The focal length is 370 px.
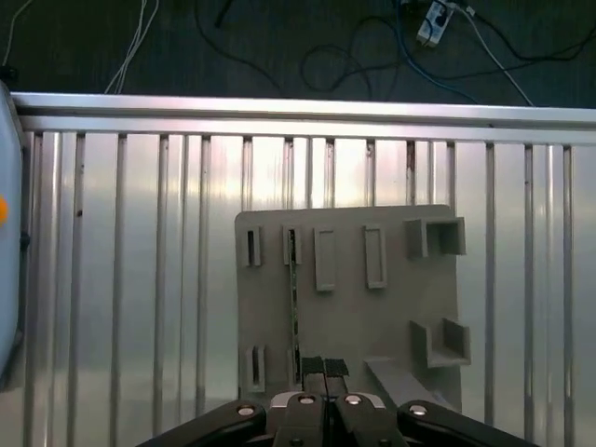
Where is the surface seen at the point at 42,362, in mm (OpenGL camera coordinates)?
(-237, -125, -340)

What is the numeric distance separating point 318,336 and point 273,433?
0.241m

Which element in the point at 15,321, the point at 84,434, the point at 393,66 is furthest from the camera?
the point at 393,66

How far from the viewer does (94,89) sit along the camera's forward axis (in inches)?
46.53

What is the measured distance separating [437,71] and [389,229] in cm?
108.5

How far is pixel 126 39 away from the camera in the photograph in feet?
3.897

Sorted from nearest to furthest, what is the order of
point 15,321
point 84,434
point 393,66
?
1. point 15,321
2. point 84,434
3. point 393,66

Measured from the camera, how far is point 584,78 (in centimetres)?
124.8

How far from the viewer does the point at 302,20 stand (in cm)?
119.6

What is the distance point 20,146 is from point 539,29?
154.0 centimetres

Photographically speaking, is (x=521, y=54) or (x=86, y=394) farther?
(x=521, y=54)

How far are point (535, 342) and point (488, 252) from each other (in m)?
0.098

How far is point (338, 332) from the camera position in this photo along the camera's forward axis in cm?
34.3

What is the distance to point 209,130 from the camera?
1.157 ft

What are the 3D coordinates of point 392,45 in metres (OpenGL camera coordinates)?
(0.317, 0.607, -1.209)

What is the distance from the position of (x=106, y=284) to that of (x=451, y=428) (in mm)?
327

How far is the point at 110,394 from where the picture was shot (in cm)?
34.1

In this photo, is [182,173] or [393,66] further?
[393,66]

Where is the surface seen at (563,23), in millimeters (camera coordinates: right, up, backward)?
(915, 702, -1250)

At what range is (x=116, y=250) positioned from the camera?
34.8 cm

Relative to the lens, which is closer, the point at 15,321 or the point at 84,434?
the point at 15,321

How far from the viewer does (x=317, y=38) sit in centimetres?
119.7

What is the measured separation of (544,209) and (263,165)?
0.920ft
